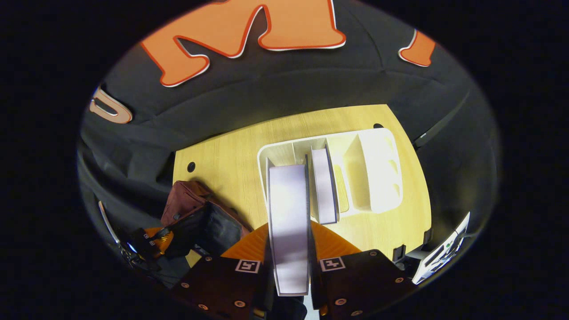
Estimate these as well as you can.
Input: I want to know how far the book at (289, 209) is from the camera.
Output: 0.112 m.
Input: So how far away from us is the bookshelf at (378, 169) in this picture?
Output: 0.287 m.
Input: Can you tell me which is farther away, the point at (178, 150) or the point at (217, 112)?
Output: The point at (178, 150).
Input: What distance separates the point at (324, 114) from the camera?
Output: 0.537 m.
